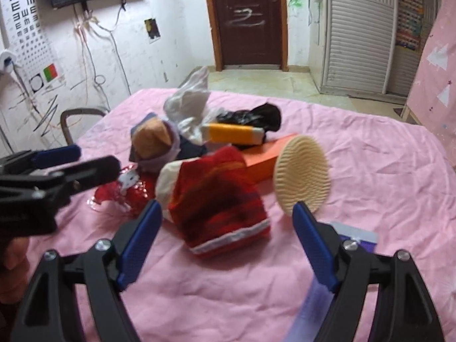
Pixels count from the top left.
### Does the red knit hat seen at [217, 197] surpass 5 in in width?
no

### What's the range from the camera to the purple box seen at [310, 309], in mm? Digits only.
86

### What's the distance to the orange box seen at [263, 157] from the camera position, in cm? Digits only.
18.1

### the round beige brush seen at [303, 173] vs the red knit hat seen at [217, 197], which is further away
round beige brush

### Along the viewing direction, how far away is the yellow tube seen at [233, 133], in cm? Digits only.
19.0

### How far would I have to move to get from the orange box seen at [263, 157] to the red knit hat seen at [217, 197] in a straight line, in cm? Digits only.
6.5

